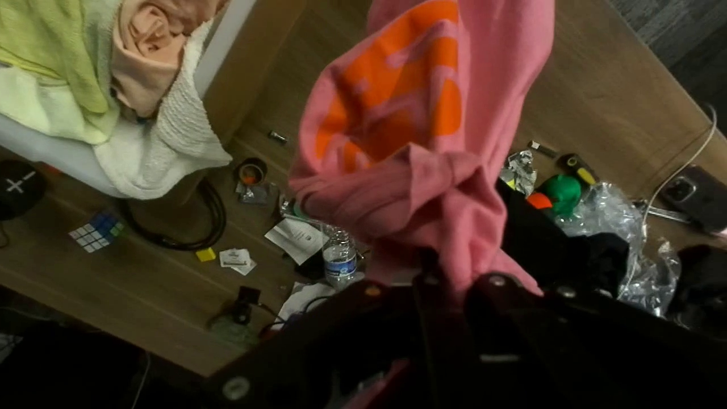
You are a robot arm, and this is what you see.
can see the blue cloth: no
pixel (675, 52) depth (from camera): 1.350 m
white textured cloth pixel: (171, 136)
